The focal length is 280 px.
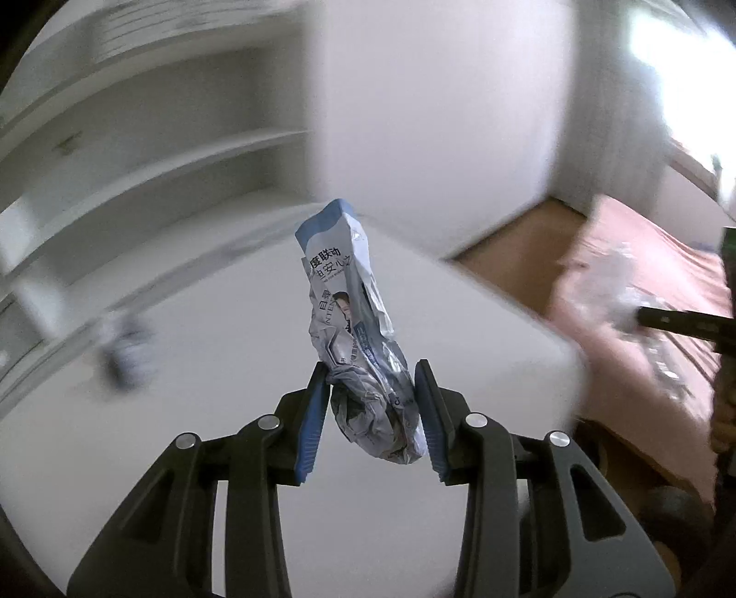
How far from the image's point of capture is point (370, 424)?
0.328 ft

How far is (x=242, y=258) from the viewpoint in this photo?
1.066ft

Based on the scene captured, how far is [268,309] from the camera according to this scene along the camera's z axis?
264mm

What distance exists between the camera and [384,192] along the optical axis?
0.83m

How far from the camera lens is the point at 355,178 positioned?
0.72m

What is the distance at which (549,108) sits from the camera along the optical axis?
136.2 centimetres

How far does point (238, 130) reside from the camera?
39.4 centimetres

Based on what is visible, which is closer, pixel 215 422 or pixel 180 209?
pixel 215 422

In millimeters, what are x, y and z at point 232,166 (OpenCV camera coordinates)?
(-247, -238, 427)

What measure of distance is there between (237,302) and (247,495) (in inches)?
9.94

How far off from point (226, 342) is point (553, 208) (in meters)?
2.99

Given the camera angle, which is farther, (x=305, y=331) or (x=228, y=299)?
(x=228, y=299)

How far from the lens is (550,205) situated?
2.33 meters

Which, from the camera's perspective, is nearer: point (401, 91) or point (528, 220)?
point (401, 91)

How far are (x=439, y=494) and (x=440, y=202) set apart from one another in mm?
1082

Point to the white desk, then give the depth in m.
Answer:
(184, 368), 0.207 m

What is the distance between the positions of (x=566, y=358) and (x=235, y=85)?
1.988 ft

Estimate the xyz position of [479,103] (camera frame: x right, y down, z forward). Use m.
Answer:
(0.437, -0.781, 0.872)
